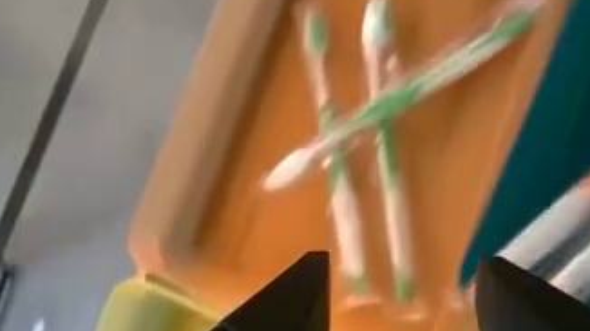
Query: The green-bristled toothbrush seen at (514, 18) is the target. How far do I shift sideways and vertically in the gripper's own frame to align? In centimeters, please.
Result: Move 8.1 centimeters right and 3.3 centimeters up.
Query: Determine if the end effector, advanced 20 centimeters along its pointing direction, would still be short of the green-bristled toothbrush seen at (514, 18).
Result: yes
